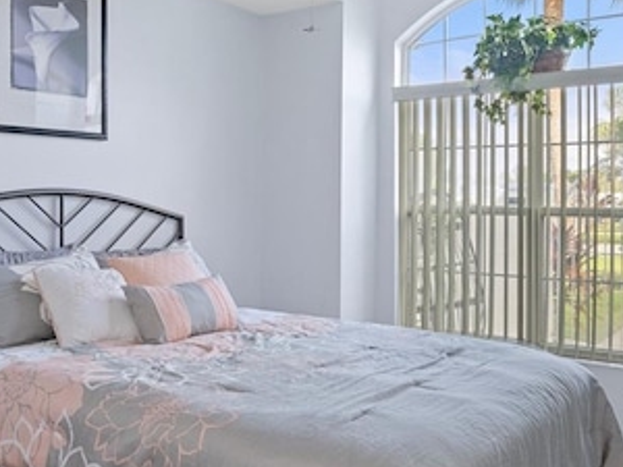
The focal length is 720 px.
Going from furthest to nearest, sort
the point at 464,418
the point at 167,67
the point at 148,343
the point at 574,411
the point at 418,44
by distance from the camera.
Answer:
the point at 418,44 → the point at 167,67 → the point at 148,343 → the point at 574,411 → the point at 464,418

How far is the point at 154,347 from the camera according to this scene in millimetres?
2676

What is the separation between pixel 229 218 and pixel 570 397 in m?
2.67

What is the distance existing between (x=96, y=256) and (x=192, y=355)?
1.03 meters

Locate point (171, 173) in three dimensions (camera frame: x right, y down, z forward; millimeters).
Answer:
(-821, -348, 4147)

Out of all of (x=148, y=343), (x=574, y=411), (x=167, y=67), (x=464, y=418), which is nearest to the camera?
(x=464, y=418)

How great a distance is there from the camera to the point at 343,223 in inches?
179

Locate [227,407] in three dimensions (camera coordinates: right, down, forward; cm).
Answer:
(-23, 47, 192)

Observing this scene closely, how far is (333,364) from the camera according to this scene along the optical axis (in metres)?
2.45

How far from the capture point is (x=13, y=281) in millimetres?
2771

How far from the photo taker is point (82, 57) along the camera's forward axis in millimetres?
3564

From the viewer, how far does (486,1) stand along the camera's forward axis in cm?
460

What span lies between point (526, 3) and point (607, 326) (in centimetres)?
199

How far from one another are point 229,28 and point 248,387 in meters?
3.01

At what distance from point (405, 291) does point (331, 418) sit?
306 cm

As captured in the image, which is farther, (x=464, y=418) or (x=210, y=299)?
(x=210, y=299)

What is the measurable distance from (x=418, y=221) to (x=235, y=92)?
146cm

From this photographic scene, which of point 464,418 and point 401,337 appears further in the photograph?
point 401,337

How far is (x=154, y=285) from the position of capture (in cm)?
311

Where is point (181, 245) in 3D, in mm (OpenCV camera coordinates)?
(-673, 66, 3664)

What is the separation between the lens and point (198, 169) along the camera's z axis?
4338 millimetres

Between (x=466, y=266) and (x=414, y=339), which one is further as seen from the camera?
(x=466, y=266)

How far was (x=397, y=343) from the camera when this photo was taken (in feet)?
9.20
